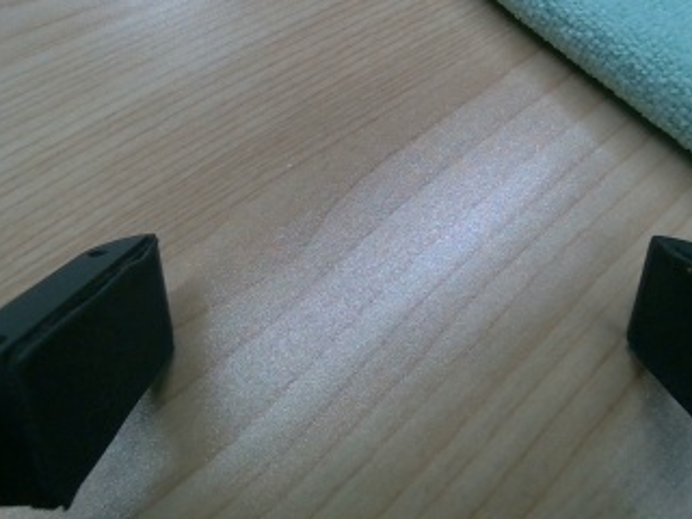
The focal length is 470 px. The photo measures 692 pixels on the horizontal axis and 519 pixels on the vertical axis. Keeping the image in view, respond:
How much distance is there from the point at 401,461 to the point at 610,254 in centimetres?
6.4

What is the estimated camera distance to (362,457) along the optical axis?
0.088 m

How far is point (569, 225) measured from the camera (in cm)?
10.5

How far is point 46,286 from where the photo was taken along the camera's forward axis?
6.7cm

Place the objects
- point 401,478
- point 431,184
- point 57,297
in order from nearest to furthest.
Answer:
point 57,297, point 401,478, point 431,184

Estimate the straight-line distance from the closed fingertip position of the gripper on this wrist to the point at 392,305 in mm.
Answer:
17

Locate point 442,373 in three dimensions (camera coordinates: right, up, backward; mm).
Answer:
(19, -23, -93)

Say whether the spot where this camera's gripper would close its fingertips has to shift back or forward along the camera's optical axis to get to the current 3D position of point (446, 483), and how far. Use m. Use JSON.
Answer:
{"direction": "back", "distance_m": 0.021}

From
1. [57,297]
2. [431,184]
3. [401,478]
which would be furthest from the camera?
[431,184]

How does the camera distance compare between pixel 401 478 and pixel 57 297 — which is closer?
pixel 57 297

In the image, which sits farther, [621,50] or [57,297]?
[621,50]

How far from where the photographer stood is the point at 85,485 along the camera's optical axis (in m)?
0.088

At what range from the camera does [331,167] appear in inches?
4.44

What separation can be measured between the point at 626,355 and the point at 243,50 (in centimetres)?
11.9

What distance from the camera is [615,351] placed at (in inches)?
3.69

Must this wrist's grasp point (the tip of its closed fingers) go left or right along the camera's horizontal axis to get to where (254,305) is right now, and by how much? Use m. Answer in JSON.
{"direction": "left", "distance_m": 0.030}

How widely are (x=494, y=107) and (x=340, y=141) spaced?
0.041m

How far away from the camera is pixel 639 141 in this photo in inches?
4.45

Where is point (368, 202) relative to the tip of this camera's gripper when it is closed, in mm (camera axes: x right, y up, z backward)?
(-5, 9, -2)

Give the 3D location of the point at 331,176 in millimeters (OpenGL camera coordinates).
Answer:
(-3, 20, -112)

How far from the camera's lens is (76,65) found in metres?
0.127

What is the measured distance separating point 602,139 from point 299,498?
0.351 ft

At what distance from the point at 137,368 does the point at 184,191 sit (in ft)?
0.161

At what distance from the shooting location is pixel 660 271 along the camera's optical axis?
76mm

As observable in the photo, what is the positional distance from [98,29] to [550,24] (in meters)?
0.123

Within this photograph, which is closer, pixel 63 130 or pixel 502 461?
pixel 502 461

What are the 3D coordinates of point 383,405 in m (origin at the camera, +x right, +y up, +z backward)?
(0.008, -0.029, -0.092)
